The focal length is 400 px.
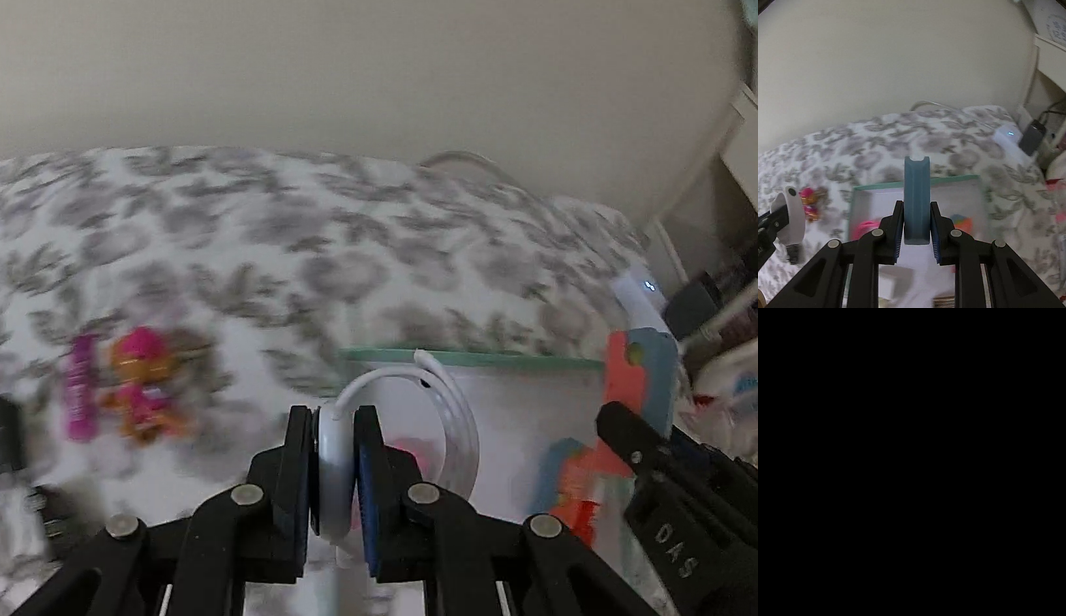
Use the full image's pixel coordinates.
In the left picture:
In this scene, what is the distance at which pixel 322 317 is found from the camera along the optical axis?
0.30 m

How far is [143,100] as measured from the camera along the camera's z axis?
0.34 m

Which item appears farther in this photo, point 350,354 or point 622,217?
point 622,217

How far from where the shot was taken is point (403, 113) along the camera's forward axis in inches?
15.91

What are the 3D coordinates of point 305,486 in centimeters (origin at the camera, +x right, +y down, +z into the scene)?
(-1.5, 3.9, 8.1)

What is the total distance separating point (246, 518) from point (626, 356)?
0.17 m

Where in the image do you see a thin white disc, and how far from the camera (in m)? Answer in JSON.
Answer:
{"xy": [332, 482], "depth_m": 0.094}

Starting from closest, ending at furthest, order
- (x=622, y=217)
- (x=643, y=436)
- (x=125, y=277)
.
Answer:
(x=643, y=436)
(x=125, y=277)
(x=622, y=217)

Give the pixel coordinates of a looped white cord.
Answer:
(451, 409)

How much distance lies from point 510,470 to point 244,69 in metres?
0.44

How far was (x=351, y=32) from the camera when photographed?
1.060 ft

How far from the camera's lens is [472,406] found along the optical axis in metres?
0.29

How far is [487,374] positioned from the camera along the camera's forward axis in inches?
11.90

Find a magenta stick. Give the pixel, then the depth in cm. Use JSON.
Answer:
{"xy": [81, 389], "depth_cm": 22.0}

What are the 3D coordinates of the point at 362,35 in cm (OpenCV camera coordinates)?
(-0.7, -26.6, 32.6)

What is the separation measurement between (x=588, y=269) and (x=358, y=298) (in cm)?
27.2

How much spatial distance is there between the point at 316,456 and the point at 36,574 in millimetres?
258

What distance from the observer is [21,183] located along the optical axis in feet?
1.01

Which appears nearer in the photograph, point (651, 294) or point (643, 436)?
point (643, 436)

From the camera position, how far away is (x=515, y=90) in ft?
1.25
